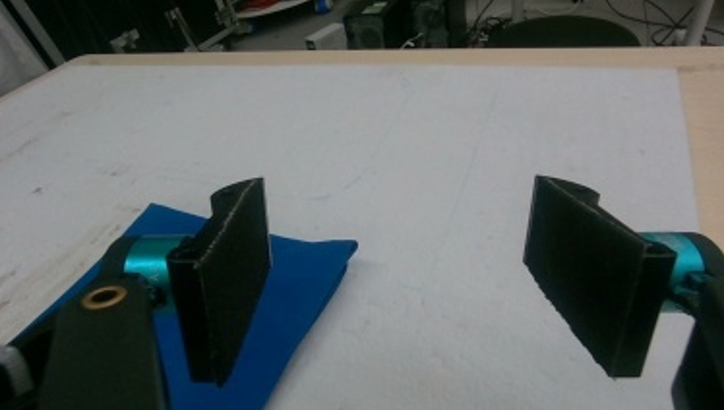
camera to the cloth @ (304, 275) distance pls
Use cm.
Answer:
Roughly 23.2 centimetres from the viewpoint.
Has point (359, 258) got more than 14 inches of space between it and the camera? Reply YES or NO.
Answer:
NO
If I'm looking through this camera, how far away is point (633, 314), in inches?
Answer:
I'd estimate 2.9 inches.
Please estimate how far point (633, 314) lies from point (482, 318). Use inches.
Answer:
5.2 inches or so.
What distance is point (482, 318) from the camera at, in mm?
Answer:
Roughly 199 millimetres.
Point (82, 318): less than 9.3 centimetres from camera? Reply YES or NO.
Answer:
YES
